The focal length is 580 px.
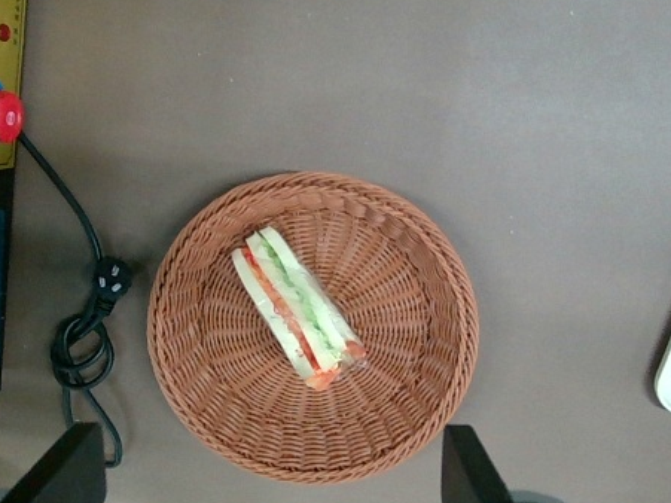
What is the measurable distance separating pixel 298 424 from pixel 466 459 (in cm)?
47.4

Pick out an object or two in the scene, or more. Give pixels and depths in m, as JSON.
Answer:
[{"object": "sandwich", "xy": [295, 307], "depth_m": 0.467}, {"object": "basket", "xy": [406, 390], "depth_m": 0.565}]

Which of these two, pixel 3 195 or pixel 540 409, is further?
pixel 540 409

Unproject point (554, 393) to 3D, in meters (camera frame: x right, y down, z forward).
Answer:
(0.219, 0.143, 0.584)

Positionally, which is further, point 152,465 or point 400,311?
point 152,465

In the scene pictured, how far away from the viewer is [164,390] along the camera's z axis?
20.88 inches

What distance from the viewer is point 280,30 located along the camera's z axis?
1.671 feet

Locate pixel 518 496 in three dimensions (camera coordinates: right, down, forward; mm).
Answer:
(191, 257, 609)

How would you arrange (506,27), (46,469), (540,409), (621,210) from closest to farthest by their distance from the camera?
(46,469) → (506,27) → (621,210) → (540,409)

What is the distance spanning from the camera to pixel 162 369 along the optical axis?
1.721ft

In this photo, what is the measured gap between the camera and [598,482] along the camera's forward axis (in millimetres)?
606

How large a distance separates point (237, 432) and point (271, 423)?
3.6 centimetres

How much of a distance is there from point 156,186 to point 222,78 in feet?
0.388

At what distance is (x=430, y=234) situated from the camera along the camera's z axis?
0.492 metres

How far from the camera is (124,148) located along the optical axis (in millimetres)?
532

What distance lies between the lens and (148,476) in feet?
1.992

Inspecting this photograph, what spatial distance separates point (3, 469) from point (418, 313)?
0.472 m

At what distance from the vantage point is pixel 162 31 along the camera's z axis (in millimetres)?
510
